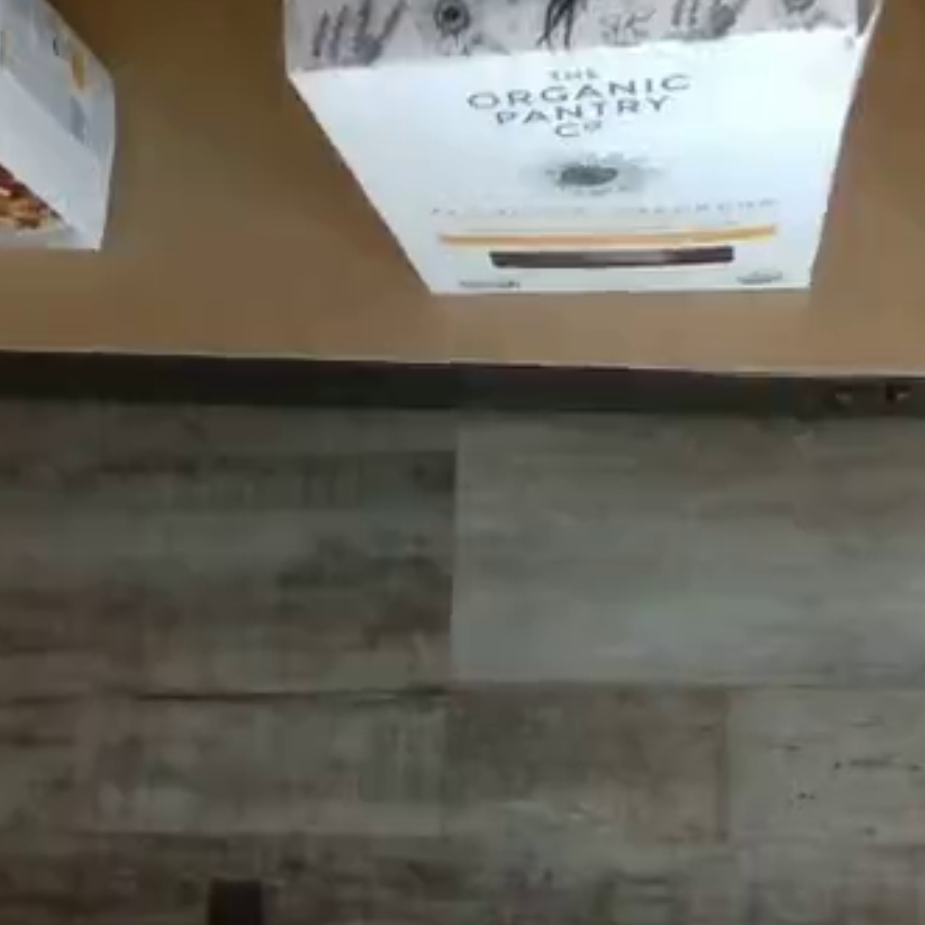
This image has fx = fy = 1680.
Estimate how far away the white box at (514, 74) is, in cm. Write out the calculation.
True span ≈ 12.0 cm
Edge pixels: (292, 74), (856, 74)
Apparent span = 856 - 292 = 564 px
Distance from the camera = focal length * true span / apparent span = 1680 * 12.0 / 564 = 35.7 cm
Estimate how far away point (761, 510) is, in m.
0.594
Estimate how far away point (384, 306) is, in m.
0.532
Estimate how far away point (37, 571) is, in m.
0.601
